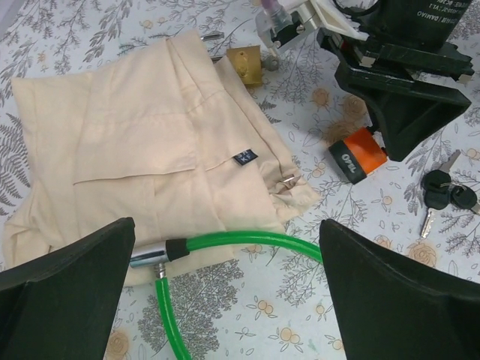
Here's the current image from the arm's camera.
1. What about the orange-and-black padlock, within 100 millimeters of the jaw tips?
No
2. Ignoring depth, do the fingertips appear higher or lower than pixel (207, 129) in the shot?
Lower
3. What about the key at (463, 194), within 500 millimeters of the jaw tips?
Yes
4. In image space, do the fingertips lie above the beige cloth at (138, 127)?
No
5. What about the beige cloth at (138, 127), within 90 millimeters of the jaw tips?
No
